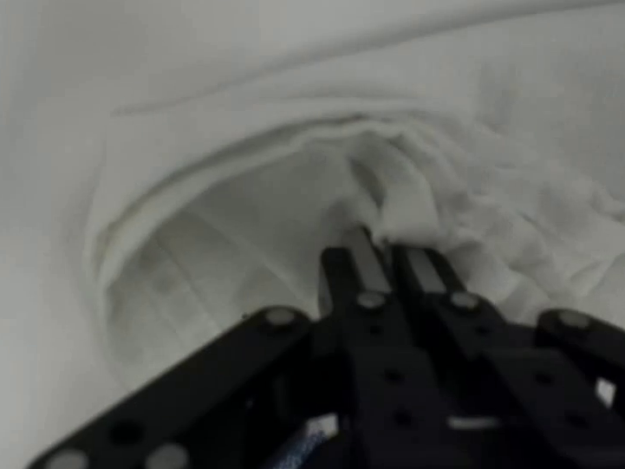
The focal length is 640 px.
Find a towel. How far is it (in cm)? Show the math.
Position in the image: (249, 169)
Edge pixels: (84, 251), (571, 170)
Apparent size = √((571 - 84)² + (251 - 170)²) = 494 px
Real size ≈ 14.6 cm
Distance from the camera = focal length × real size / apparent size = 640 × 14.6 / 494 = 18.9 cm
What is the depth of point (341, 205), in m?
0.183
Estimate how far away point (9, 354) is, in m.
0.214
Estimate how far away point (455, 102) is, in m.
0.179
